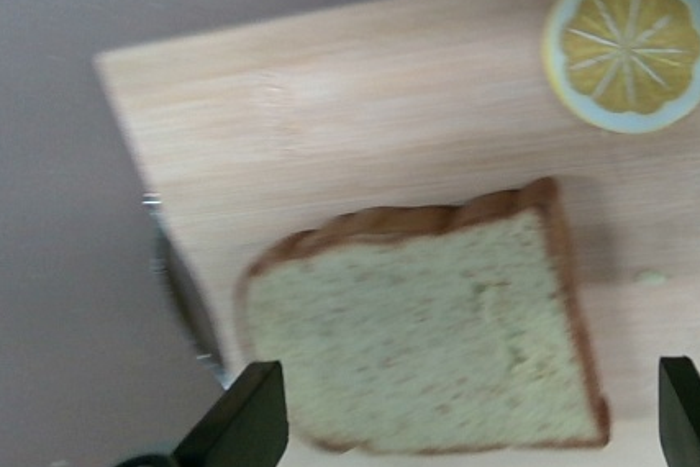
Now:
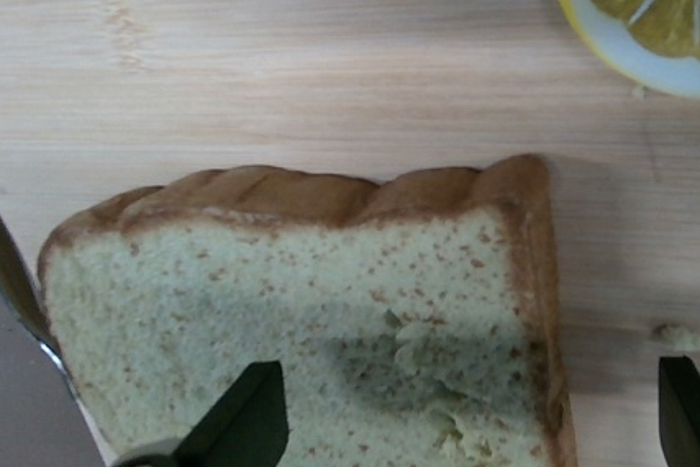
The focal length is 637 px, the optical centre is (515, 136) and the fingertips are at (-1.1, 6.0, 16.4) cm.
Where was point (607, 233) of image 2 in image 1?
[597, 218]
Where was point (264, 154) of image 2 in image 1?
[379, 200]
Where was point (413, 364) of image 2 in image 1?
[490, 315]
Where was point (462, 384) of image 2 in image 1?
[522, 323]
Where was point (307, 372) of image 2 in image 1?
[422, 333]
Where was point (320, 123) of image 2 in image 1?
[416, 175]
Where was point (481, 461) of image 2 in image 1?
[538, 374]
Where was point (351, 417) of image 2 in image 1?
[451, 360]
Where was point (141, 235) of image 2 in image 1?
[312, 259]
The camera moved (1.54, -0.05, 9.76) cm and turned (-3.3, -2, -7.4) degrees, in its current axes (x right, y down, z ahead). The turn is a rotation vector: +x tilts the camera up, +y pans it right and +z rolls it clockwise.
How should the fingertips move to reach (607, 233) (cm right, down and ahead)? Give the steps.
Match in image 1: (597, 218)
Lens distortion: small
With the camera's turn undone = (597, 218) rotated by (3.3, 2, 7.4) degrees = (610, 193)
Disparity in y = 193 − 233 = -40 px
Pixels from centre = 193 − 136 = 57 px
Depth = (focal length × move down − pixels from centre × move ahead) / disparity = (637 × (-0.05) − 57 × 9.76) / (-40) = (-31.85 − 556.32) / (-40) = -588.17 / (-40) = 14.7 cm
Right of the camera = (x − centre x) × depth / focal length = (607 − 515) × 14.7 / 637 = 2.1 cm
Down from the camera = (y − centre y) × depth / focal length = (233 − 136) × 14.7 / 637 = 2.2 cm
Offset = (right, down, depth) − fingertips = (2.1, 2.2, 14.7) − (-1.1, 6.0, 16.4) = (3.2, -3.8, -1.7) cm
Between the fingers? no
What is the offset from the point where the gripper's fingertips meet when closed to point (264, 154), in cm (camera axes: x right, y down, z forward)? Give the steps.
Match in image 1: (379, 200)
Lens distortion: small
With the camera's turn undone = (379, 200) rotated by (3.3, 2, 7.4) degrees = (398, 146)
Disparity in x = 398 − 264 = 134 px
Pixels from centre = 398 − 515 = -117 px
Depth = (focal length × move right − pixels from centre × move ahead) / disparity = (637 × 1.54 − (-117) × 9.76) / 134 = (980.98 − (-1141.92)) / 134 = 2122.9 / 134 = 15.8 cm
Right of the camera = (x − centre x) × depth / focal length = (264 − 515) × 15.8 / 637 = -6.2 cm
Down from the camera = (y − centre y) × depth / focal length = (154 − 136) × 15.8 / 637 = 0.4 cm
Offset = (right, down, depth) − fingertips = (-6.2, 0.4, 15.8) − (-1.1, 6.0, 16.4) = (-5.1, -5.6, -0.6) cm
Between the fingers? no
